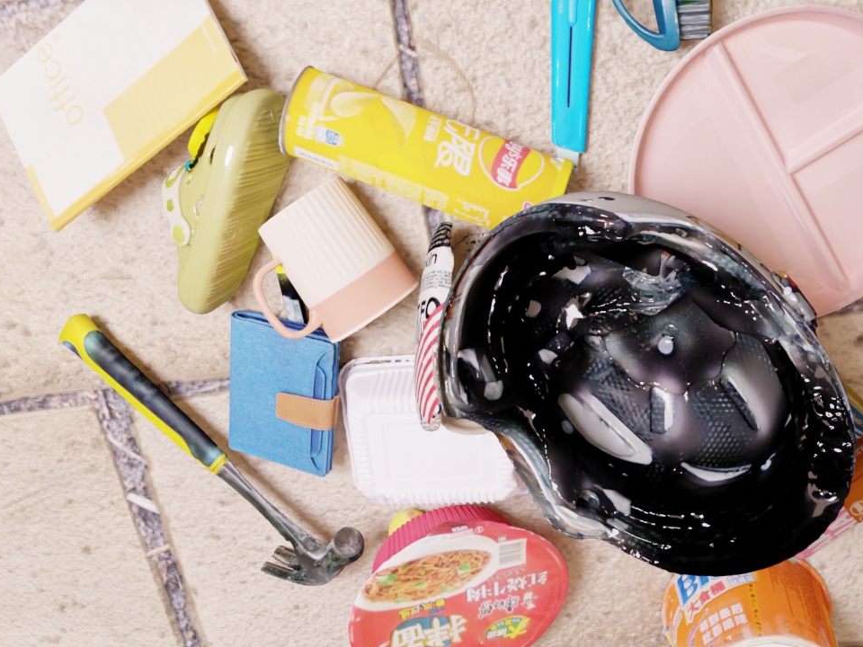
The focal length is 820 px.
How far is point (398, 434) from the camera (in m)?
0.674
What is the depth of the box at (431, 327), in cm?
64.4
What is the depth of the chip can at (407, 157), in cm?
62.4
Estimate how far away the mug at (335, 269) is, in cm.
64.7
